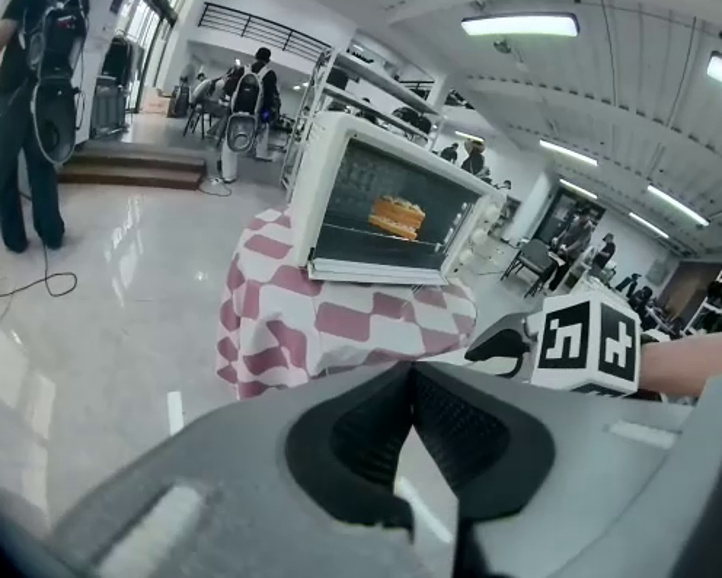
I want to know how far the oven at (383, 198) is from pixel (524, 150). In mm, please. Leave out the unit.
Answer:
5351
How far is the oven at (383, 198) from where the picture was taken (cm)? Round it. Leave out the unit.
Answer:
43
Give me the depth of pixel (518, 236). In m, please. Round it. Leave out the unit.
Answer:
3.96
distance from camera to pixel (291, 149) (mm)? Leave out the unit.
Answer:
2703
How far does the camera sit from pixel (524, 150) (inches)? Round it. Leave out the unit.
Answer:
132
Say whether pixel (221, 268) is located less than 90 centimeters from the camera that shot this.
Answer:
no
